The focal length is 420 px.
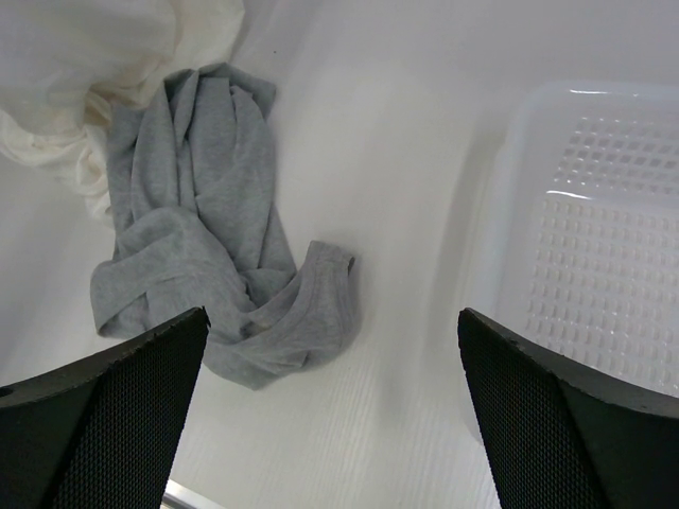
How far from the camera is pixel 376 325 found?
0.379m

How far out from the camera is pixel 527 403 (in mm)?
96

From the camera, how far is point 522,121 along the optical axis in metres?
0.300

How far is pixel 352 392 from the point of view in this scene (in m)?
0.365

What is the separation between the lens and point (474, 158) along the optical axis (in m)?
0.409

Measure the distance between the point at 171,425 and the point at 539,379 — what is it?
0.099 m

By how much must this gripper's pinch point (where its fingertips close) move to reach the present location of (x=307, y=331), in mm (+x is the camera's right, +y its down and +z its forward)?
(-24, 42, 205)

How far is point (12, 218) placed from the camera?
1.661ft

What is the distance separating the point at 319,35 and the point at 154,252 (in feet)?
1.054

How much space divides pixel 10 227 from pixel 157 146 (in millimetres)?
235

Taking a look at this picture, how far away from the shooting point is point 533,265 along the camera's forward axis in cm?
36.4

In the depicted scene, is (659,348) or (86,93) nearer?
(659,348)

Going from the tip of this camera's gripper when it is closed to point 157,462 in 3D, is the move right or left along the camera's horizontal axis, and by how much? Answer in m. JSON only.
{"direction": "left", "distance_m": 0.045}

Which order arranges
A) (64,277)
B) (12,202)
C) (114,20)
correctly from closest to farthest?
(114,20), (64,277), (12,202)

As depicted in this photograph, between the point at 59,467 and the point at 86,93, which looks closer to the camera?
the point at 59,467

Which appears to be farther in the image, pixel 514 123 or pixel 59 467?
pixel 514 123

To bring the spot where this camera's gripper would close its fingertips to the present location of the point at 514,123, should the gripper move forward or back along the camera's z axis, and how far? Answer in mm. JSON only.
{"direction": "forward", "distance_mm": 152}

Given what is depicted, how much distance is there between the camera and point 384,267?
1.291ft

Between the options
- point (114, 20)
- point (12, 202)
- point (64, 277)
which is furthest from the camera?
point (12, 202)

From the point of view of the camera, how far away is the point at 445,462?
1.095 feet

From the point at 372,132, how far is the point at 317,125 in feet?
0.206

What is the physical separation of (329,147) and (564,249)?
0.822 ft

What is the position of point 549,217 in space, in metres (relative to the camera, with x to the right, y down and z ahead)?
(0.189, -0.036, 0.373)

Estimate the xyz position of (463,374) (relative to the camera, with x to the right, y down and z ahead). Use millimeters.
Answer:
(105, 99, 351)

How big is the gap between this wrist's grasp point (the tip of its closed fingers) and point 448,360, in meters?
0.240

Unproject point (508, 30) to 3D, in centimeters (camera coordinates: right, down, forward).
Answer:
(18.4, -24.8, 44.7)

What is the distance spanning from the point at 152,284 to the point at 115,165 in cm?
13.8
